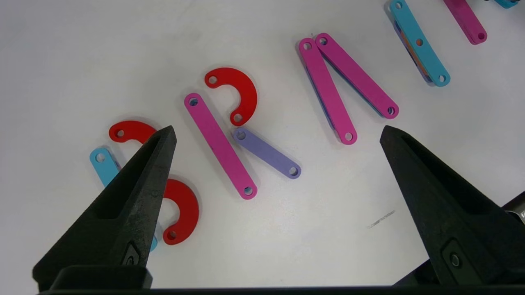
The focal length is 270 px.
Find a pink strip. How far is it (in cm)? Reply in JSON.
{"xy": [227, 157], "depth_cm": 28.8}
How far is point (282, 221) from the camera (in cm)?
30.0
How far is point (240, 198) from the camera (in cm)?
29.7
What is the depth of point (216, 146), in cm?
28.7
